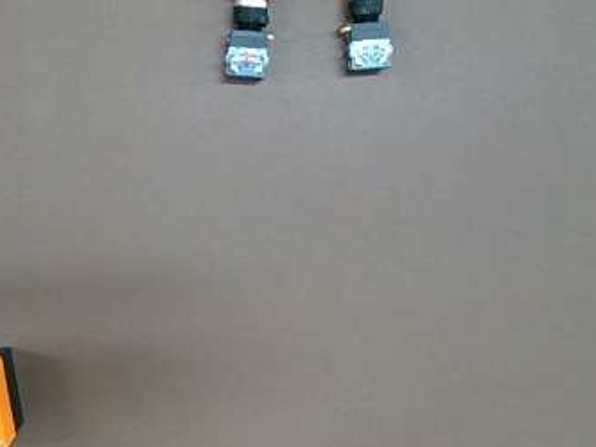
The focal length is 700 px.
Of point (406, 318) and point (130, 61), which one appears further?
point (406, 318)

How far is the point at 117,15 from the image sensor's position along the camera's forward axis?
60.0 cm

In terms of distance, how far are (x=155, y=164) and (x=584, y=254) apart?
0.402 meters

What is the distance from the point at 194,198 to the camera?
0.626m

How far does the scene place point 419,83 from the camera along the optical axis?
0.643 metres

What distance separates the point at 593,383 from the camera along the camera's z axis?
695 millimetres

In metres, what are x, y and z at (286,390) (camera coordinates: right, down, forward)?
(-0.012, 0.157, 0.656)

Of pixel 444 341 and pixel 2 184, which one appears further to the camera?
pixel 444 341

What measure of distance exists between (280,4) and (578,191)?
1.046 ft

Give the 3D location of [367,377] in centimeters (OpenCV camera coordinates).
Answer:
(6.3, 14.5, 66.5)

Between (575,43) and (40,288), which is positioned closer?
(40,288)

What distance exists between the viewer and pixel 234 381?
0.649 m

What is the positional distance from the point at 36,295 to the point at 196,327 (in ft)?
0.496

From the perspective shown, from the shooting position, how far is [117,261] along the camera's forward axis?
0.622 m

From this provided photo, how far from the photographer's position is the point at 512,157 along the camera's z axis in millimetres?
661

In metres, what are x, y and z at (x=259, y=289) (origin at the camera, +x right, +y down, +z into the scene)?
(-0.037, 0.061, 0.643)

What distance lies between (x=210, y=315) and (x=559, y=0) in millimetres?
417

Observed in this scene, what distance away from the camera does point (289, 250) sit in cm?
64.3

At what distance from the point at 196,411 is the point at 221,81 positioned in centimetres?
30.7

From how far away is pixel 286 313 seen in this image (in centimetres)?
64.8

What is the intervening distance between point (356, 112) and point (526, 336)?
264 mm
